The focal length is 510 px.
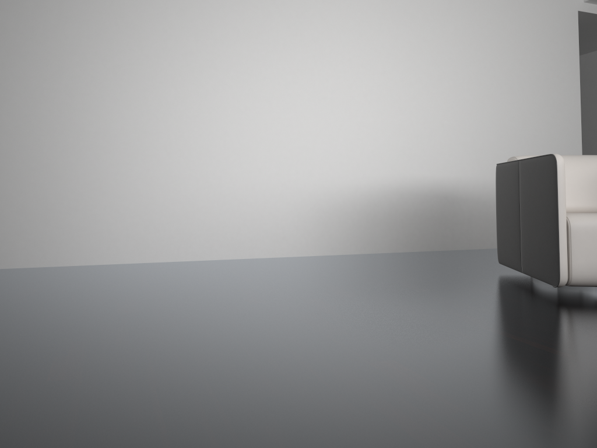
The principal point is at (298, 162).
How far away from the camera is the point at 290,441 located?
3.18 feet

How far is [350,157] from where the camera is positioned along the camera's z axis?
13.3ft

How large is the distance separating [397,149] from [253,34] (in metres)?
1.48

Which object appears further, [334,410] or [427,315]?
[427,315]

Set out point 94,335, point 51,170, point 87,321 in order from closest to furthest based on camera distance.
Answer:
point 94,335, point 87,321, point 51,170

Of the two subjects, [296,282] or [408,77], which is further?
[408,77]

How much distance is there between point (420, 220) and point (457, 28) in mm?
1714

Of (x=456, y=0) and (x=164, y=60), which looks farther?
(x=456, y=0)

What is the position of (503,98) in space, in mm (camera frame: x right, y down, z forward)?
(1843, -571, 4617)

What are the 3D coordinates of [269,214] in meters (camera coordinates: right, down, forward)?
(-0.22, 0.39, 3.78)

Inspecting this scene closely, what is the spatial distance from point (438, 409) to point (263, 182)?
108 inches

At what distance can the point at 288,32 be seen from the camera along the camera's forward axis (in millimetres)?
3920

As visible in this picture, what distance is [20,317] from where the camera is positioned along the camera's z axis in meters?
1.93

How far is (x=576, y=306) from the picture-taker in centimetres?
216

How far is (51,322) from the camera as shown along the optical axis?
6.10 feet

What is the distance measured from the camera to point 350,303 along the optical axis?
7.22 feet

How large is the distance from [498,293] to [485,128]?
2378 millimetres

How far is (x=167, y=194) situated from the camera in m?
3.53

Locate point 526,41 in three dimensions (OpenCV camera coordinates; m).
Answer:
(2.11, -1.12, 4.75)

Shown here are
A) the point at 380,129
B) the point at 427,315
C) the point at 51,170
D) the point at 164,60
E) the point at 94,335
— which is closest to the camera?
the point at 94,335

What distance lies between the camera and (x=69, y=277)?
284 cm

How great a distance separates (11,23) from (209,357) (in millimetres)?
2781

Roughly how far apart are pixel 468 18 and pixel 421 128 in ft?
3.67
